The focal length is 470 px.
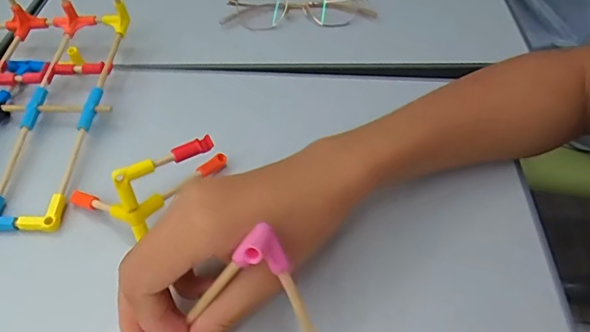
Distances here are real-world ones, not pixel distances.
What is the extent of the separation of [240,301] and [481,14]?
0.65 meters

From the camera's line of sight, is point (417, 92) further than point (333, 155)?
Yes

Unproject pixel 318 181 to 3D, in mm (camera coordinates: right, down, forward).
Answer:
(13, 8, 258)

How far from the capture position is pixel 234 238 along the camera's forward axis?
8.77 inches

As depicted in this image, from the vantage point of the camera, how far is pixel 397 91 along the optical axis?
1.353 feet

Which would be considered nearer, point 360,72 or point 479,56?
point 360,72

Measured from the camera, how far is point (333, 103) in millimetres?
421

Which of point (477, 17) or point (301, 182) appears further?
point (477, 17)

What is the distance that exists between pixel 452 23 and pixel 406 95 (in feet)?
1.37

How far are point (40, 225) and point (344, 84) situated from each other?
0.26 meters

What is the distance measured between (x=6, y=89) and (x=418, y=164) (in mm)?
340

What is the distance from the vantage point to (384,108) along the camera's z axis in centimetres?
42.1

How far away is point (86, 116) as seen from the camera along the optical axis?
356 millimetres

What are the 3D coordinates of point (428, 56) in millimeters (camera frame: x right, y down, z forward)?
(242, -201, 857)

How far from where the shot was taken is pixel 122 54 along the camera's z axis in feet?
1.47

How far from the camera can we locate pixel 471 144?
0.32 m

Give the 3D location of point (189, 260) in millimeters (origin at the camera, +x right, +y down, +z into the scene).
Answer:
(-49, 43, 217)

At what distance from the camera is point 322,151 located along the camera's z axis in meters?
0.28

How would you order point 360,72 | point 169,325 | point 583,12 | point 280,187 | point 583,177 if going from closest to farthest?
point 169,325 < point 280,187 < point 360,72 < point 583,12 < point 583,177

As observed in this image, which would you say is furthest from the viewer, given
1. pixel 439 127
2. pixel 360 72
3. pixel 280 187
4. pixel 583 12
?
pixel 583 12

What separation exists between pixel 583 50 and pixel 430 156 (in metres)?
0.14

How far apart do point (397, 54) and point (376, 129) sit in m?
0.61

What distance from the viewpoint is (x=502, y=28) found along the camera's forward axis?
2.441 feet
